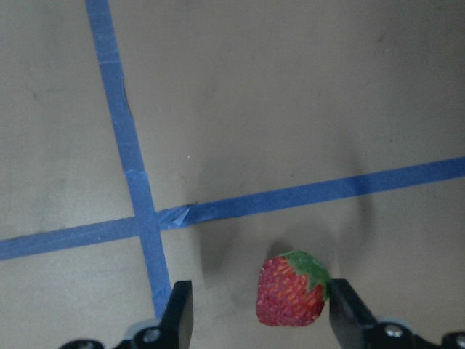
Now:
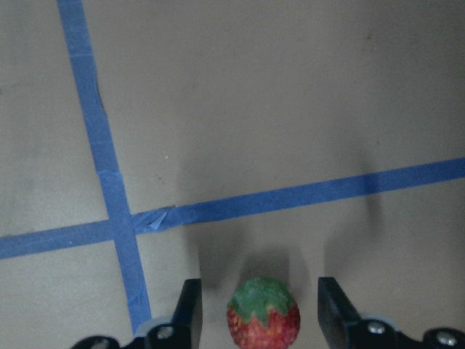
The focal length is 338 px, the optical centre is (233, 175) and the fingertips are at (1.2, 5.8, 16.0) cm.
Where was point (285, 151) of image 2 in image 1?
[301, 151]
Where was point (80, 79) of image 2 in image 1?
[108, 85]
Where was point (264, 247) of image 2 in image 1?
[279, 242]
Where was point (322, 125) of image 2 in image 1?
[335, 125]
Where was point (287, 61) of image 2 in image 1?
[302, 64]
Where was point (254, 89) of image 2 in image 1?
[271, 91]
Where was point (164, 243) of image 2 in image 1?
[186, 239]
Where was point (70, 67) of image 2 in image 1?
[99, 73]
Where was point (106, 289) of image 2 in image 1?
[132, 283]
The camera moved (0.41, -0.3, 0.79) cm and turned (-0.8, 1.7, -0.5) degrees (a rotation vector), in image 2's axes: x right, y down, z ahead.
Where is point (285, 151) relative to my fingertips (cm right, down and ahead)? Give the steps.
In image 1: (301, 151)
Lens distortion: small
With the camera's turn undone = (301, 151) rotated by (0.8, -1.7, 0.5) degrees = (291, 147)
Disparity in x = 291 - 285 = 6 px, too small to triangulate
Estimated depth ≈ 15.6 cm
Right of the camera = (x - centre x) * depth / focal length = (285 - 233) * 15.6 / 338 = 2.4 cm
Down from the camera = (y - centre y) * depth / focal length = (151 - 175) * 15.6 / 338 = -1.1 cm
Offset = (right, down, depth) - fingertips = (2.4, -1.1, 15.6) - (1.2, 5.8, 16.0) = (1.2, -6.9, -0.4) cm
Would closing now pinch that exact spot? no
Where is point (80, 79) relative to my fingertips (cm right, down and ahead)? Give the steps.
In image 1: (108, 85)
Lens distortion: small
With the camera's turn undone = (108, 85) rotated by (0.8, -1.7, 0.5) degrees = (97, 78)
Disparity in x = 97 - 80 = 17 px
Pixels from centre = 97 - 233 = -136 px
Depth = (focal length * move right - pixels from centre * move ahead) / disparity = (338 * 0.41 - (-136) * 0.79) / 17 = (138.58 - (-107.44)) / 17 = 246.02 / 17 = 14.5 cm
Right of the camera = (x - centre x) * depth / focal length = (80 - 233) * 14.5 / 338 = -6.6 cm
Down from the camera = (y - centre y) * depth / focal length = (79 - 175) * 14.5 / 338 = -4.1 cm
Offset = (right, down, depth) - fingertips = (-6.6, -4.1, 14.5) - (1.2, 5.8, 16.0) = (-7.8, -9.9, -1.5) cm
Would closing now pinch that exact spot? no
